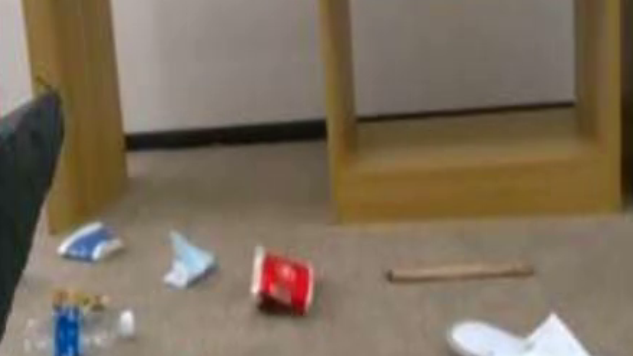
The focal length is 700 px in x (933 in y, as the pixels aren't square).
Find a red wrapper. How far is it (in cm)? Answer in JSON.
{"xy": [284, 283], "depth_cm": 116.0}
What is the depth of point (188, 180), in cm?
190.9
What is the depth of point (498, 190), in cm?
141.5
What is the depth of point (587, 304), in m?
1.082
